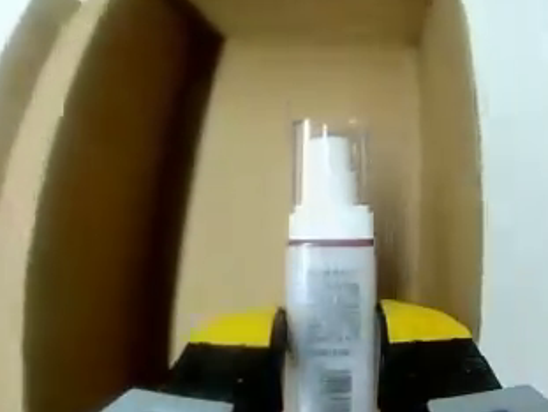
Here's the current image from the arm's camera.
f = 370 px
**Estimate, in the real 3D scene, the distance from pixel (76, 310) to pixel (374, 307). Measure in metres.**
0.123 metres

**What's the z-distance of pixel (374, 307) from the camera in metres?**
0.107 metres

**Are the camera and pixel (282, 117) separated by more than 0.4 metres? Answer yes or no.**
no

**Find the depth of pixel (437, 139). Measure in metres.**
0.155 metres

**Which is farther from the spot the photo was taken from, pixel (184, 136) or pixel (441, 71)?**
pixel (184, 136)

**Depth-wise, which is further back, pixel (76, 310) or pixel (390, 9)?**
pixel (390, 9)

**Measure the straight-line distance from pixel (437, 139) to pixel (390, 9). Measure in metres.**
0.080 metres

